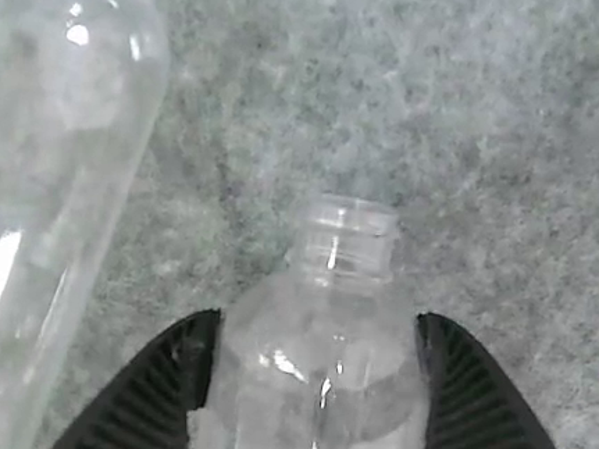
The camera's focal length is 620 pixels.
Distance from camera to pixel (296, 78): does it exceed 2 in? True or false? True.
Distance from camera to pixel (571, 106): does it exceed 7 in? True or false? False.
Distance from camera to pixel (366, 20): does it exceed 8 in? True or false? False.
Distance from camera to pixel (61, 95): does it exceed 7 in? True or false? False.
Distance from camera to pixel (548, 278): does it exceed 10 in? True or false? False.
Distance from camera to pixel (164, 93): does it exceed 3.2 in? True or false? True.
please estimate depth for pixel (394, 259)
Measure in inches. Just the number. 5.4
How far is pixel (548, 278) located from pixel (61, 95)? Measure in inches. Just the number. 4.4
